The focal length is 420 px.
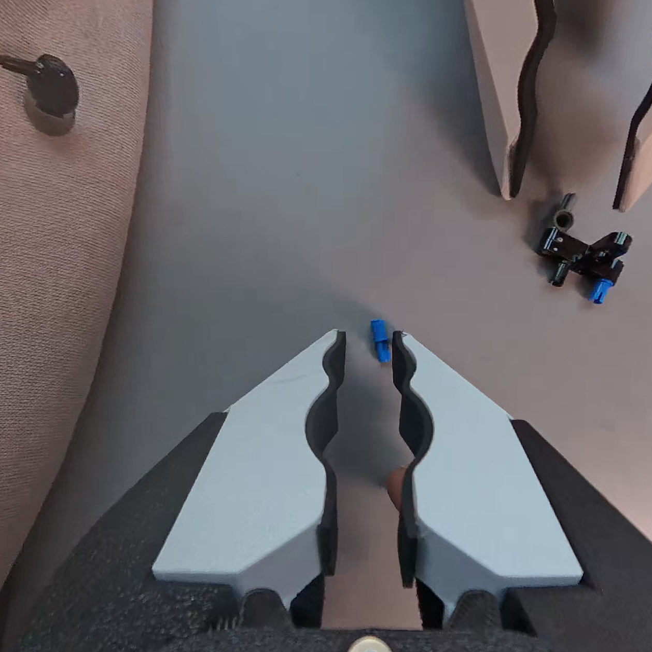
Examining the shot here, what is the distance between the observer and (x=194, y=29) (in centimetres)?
17.9

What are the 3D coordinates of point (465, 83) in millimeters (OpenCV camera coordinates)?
(54, -90, 165)

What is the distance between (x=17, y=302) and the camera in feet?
0.437

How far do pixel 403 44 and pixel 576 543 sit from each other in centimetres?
17.8

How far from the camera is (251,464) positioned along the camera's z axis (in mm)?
81

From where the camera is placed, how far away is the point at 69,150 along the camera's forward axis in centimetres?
14.8

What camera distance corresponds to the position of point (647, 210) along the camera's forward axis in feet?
0.492

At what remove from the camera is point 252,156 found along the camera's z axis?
6.69 inches

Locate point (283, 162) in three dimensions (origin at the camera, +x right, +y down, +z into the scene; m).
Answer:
(-0.014, -0.060, 0.168)

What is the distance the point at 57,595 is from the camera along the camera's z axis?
6.1 cm

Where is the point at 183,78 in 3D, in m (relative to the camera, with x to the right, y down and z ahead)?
(-0.051, -0.091, 0.177)

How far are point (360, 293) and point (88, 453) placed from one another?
4.58 inches

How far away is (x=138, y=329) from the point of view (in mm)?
165

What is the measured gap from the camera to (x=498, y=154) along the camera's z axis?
0.144 meters
